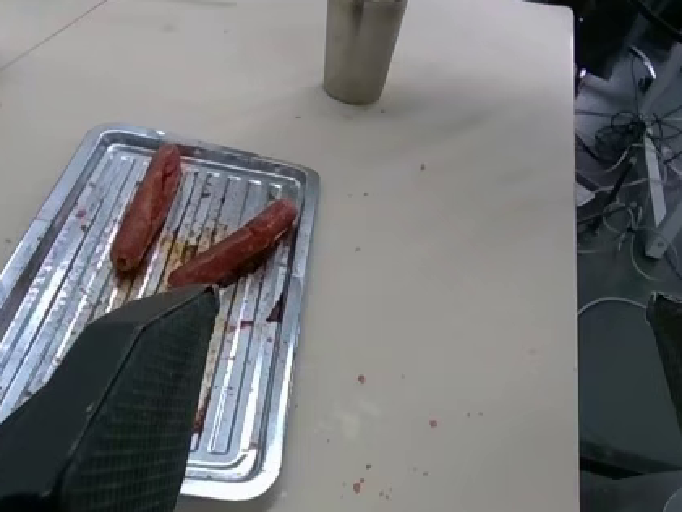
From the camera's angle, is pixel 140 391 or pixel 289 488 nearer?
pixel 140 391

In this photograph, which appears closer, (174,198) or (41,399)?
(41,399)

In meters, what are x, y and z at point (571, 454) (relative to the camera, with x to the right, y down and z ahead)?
(0.110, 0.095, 0.294)

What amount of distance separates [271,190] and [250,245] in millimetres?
69

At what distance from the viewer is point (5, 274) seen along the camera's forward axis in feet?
1.014

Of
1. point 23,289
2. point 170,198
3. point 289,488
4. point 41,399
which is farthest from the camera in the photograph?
point 170,198

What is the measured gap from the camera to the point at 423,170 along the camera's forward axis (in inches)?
17.16

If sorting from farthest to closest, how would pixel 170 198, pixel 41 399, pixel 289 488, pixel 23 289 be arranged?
1. pixel 170 198
2. pixel 23 289
3. pixel 289 488
4. pixel 41 399

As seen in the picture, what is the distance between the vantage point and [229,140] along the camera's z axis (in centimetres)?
42.6

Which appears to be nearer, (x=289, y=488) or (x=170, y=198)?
(x=289, y=488)

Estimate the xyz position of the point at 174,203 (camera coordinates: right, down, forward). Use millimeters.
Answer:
(-94, -30, 369)

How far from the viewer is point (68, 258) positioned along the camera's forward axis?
331 mm

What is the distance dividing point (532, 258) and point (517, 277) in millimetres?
24

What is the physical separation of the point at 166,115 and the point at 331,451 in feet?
0.863

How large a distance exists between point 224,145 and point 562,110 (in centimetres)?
28.8

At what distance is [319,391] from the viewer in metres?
0.300

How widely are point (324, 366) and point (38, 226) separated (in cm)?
16.4

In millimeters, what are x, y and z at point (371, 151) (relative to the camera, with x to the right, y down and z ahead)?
(22, -72, 444)

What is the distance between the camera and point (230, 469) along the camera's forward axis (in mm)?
261

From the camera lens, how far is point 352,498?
0.869ft

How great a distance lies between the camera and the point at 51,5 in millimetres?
530

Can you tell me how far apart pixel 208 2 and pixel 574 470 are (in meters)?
0.487

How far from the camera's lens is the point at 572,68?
599 millimetres
